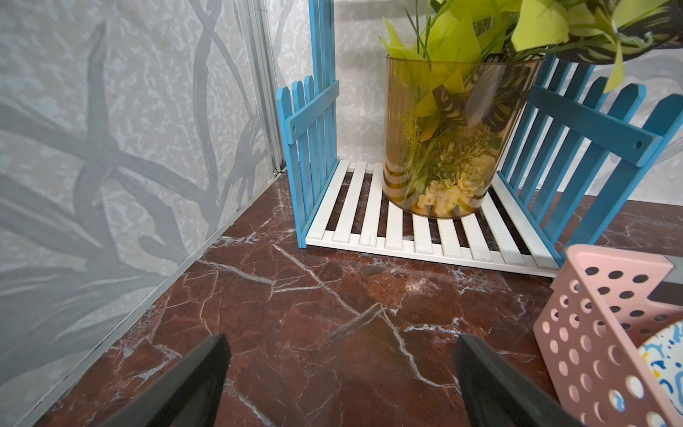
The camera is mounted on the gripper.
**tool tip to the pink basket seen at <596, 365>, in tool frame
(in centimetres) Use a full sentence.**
To land the fingertips on the pink basket seen at <596, 365>, translate the gripper 14.6 centimetres to the right, 4.7 centimetres down and 2.2 centimetres forward.

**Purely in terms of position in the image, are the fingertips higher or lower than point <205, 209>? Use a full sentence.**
In the image, the fingertips appear lower than point <205, 209>.

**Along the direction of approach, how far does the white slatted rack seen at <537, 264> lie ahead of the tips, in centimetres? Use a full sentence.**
Ignoring sideways offset, the white slatted rack seen at <537, 264> is ahead of the fingertips along the approach axis by 13.7 centimetres.

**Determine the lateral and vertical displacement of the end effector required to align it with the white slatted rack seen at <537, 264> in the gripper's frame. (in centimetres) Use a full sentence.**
The in-plane displacement from the gripper axis to the white slatted rack seen at <537, 264> amounts to 20.5 centimetres to the right and 7.0 centimetres down.

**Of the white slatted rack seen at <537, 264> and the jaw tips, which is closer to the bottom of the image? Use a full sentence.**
The jaw tips are nearer the bottom of the image than the white slatted rack seen at <537, 264>.

